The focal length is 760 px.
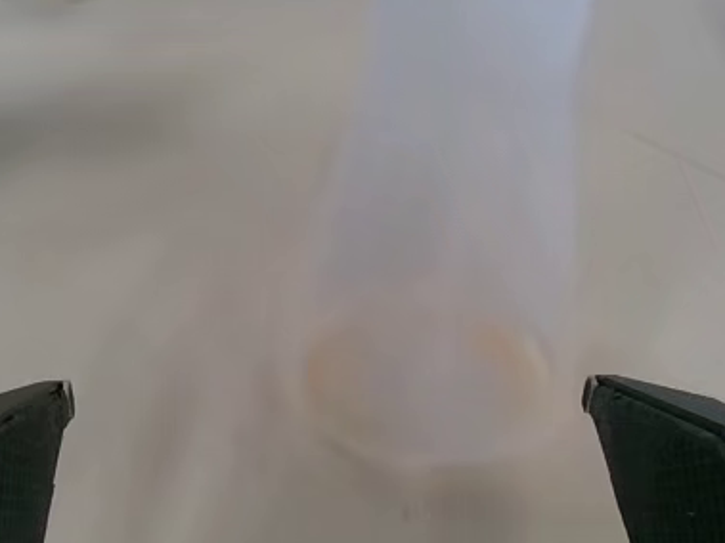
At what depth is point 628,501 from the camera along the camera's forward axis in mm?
94

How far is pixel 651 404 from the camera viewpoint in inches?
3.57

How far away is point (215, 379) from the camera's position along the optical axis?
0.236 meters

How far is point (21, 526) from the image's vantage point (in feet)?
0.256

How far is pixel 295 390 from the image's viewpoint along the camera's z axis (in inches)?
9.23

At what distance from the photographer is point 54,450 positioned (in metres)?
0.092

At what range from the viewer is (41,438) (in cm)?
8.7

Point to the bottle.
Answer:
(452,194)
